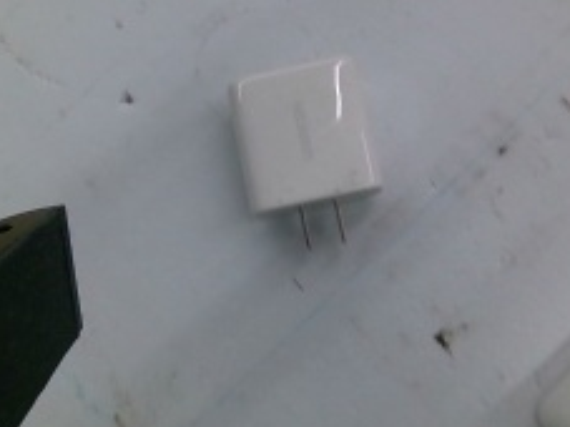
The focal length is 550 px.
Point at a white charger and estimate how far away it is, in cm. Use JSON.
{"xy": [310, 164], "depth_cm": 18.6}
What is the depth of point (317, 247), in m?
0.210
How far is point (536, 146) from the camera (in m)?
0.210
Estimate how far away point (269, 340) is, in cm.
20.6
